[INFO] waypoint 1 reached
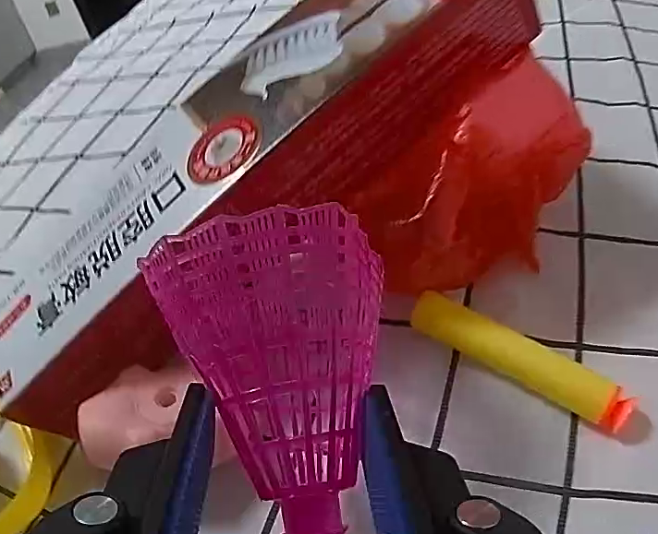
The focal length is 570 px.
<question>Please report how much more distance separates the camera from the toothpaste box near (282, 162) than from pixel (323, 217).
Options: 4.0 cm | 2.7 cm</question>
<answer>2.7 cm</answer>
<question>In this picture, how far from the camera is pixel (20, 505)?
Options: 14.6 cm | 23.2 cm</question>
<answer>14.6 cm</answer>
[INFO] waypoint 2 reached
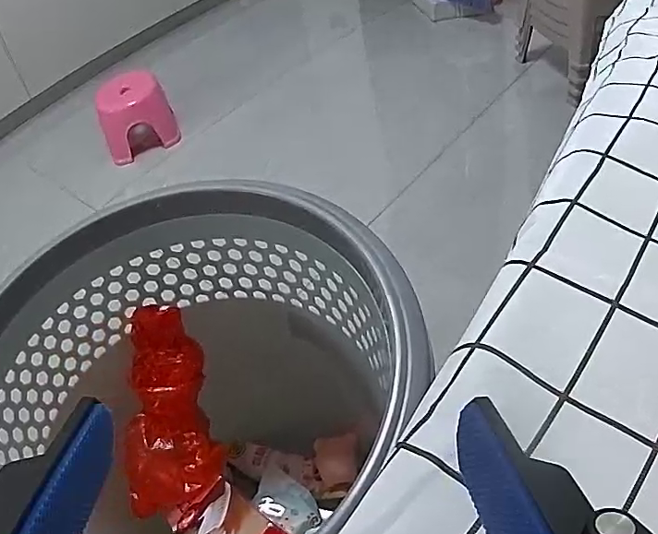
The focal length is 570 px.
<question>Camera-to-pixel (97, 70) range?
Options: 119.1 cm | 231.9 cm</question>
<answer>231.9 cm</answer>
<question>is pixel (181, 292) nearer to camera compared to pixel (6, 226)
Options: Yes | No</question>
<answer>Yes</answer>
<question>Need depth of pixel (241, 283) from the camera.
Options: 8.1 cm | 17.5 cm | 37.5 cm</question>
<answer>37.5 cm</answer>
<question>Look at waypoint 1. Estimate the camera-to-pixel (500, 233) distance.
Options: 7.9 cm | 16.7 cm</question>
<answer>16.7 cm</answer>
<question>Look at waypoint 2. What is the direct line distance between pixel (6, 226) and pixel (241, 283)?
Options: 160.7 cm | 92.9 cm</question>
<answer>160.7 cm</answer>
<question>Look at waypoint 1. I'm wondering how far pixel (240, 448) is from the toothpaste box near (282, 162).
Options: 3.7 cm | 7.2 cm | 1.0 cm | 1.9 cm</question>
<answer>7.2 cm</answer>
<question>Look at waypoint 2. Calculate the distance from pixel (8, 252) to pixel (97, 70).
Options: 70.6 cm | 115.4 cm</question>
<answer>115.4 cm</answer>
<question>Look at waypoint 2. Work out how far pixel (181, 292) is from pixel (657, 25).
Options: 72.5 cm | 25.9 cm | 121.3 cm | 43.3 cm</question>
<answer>43.3 cm</answer>
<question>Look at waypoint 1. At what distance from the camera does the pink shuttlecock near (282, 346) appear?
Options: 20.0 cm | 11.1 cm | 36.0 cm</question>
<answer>11.1 cm</answer>
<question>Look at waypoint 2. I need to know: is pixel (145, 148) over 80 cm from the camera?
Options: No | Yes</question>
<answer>Yes</answer>
